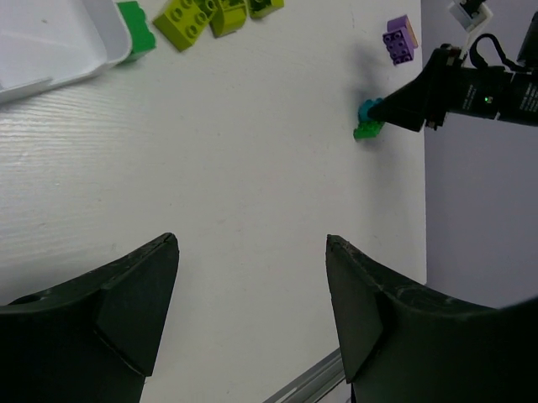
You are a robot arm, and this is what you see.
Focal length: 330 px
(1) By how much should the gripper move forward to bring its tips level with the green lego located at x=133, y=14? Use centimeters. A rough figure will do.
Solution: The green lego located at x=133, y=14 is 16 centimeters ahead.
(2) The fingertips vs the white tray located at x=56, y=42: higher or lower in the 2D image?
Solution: In the 2D image, the fingertips appear lower than the white tray located at x=56, y=42.
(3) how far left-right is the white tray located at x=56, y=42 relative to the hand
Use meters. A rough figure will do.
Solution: About 0.13 meters to the left.
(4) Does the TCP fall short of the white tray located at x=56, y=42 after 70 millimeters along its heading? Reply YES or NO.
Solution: YES.
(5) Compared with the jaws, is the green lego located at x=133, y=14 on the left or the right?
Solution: Pretty sure it's left.
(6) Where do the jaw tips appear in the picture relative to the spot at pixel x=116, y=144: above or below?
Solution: In the picture, the jaw tips are below the spot at pixel x=116, y=144.
